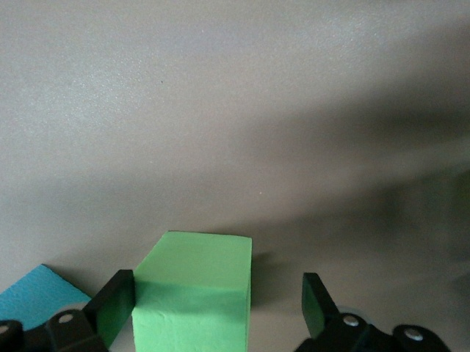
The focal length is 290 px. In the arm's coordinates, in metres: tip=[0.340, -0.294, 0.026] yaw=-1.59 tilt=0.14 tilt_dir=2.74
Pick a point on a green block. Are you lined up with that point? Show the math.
Green block: pixel (194, 294)
Where the gripper would land: (219, 286)
Gap right in the picture ≈ -0.009 m
Gap up in the picture ≈ 0.012 m (measured parallel to the ground, though from here the point appears below the landing spot)
Picture right, in the arm's axes = (cos(yaw), sin(yaw)) = (cos(-1.59), sin(-1.59)) = (-0.019, -1.000)
Picture up, in the arm's axes = (-sin(yaw), cos(yaw)) = (1.000, -0.019)
Move = gap right × picture right + gap up × picture up = -0.009 × (-0.019, -1.000) + 0.012 × (1.000, -0.019) = (0.012, 0.009) m
Target = tip + move = (0.340, -0.294) + (0.012, 0.009) = (0.352, -0.285) m
Length of the move = √(0.012² + 0.009²) = 0.015 m
Lined up (within 0.02 m)? 0.015 < 0.02, so yes
